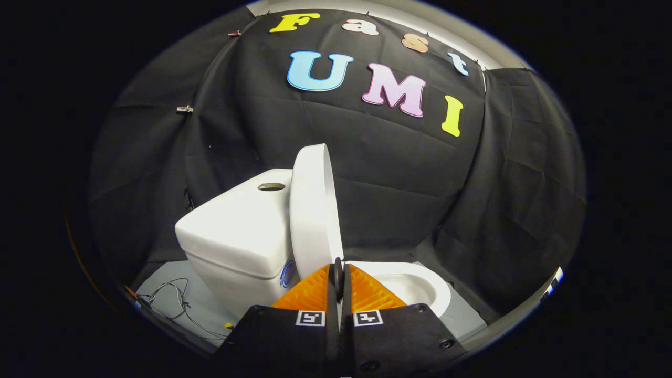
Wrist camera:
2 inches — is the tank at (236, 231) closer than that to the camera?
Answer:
no
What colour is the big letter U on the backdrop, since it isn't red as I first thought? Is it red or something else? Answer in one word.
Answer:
Blue
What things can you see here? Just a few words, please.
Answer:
Toilet, black cloth, colourful letters, gripper, cables
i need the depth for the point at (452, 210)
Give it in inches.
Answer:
42.1
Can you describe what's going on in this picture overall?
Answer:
A gripper with orange fingers is held in front of a white toilet with its lid raised. Behind it hangs a black cloth backdrop decorated with colourful letters spelling "Fast UMI". The fisheye lens makes the view round, with dark edges.
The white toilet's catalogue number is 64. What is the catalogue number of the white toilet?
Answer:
The white toilet's catalogue number is 64.
